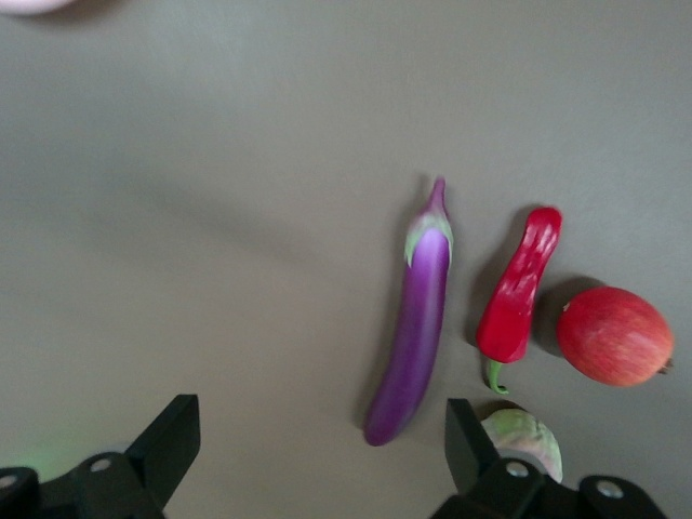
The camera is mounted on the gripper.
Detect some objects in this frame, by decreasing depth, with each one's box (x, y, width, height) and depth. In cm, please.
green and white vegetable: [481, 409, 81, 73], 36.6 cm
purple eggplant: [364, 177, 89, 268], 36.4 cm
red chili pepper: [476, 207, 86, 188], 34.9 cm
red pomegranate: [557, 287, 117, 99], 31.4 cm

